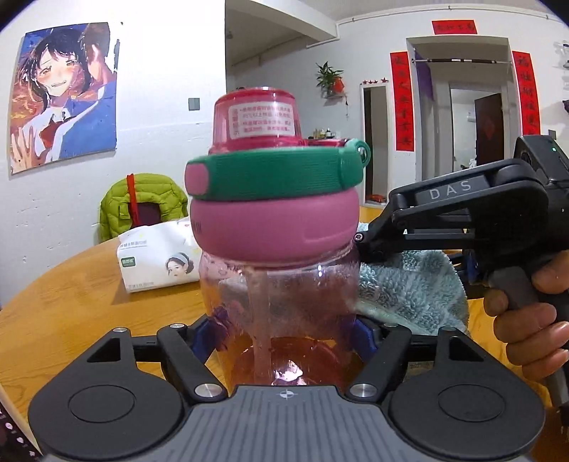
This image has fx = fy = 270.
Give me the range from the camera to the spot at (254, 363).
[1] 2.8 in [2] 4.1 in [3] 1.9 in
2
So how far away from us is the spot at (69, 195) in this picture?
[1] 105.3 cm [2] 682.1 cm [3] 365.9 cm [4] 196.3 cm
1
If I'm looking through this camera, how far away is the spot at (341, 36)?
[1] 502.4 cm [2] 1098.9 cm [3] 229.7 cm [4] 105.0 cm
3
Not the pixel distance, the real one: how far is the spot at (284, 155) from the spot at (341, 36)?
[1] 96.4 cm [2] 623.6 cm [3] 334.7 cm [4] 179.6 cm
3
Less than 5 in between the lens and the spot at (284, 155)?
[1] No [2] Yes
2
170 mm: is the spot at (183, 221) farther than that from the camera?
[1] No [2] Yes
2
